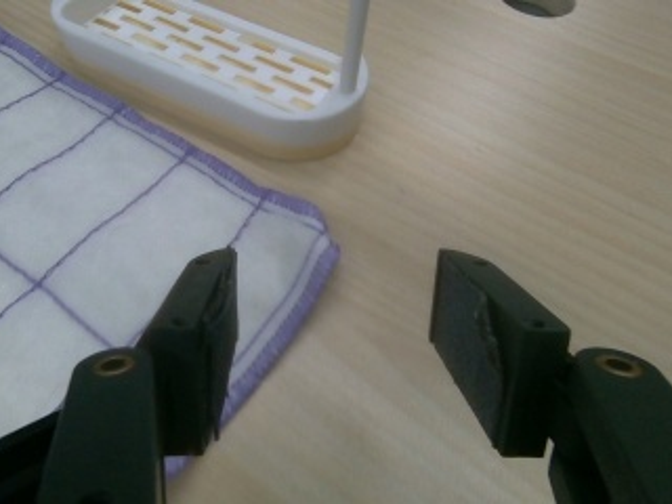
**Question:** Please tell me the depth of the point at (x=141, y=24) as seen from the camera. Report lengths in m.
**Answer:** 0.232m.

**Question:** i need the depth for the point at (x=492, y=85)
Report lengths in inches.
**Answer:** 10.0in.

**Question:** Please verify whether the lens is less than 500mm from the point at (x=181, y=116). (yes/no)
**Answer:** Yes.

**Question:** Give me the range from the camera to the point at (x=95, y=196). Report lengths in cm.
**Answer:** 18.7cm.

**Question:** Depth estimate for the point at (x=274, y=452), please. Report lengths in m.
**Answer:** 0.146m.

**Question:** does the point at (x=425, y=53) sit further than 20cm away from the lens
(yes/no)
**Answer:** Yes.

